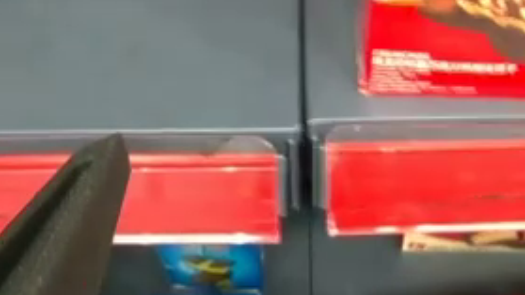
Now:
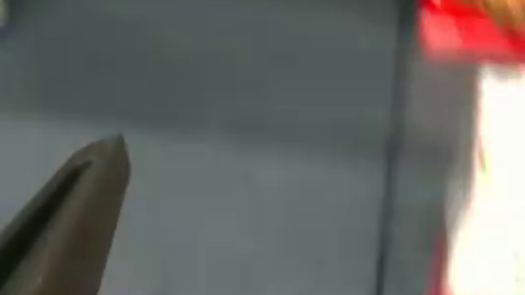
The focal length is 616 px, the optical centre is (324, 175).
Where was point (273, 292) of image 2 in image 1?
[171, 69]
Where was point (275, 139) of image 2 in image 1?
out of view
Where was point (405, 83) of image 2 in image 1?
out of view
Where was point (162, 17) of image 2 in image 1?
out of view
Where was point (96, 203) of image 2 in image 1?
on the gripper
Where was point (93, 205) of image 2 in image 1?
on the gripper
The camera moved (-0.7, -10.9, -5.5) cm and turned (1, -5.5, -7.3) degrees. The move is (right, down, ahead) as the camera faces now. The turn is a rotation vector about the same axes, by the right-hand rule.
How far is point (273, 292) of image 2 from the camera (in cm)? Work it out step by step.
Same point in image 1: (171, 69)
Lens distortion: small
With the camera's turn undone = (171, 69) rotated by (-1, 5.5, 7.3) degrees = (246, 67)
Disparity in y = 67 - 292 = -225 px
Pixels from centre = 67 - 175 = -108 px
Depth = (focal length * move down - pixels from centre * move ahead) / disparity = (616 * (-10.9) - (-108) * (-5.5)) / (-225) = (-6714.4 - 594) / (-225) = -7308.4 / (-225) = 32.5 cm
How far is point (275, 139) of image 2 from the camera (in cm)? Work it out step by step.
Same point in image 1: out of view, so can't triangulate
Depth by eye ~ 38.7 cm
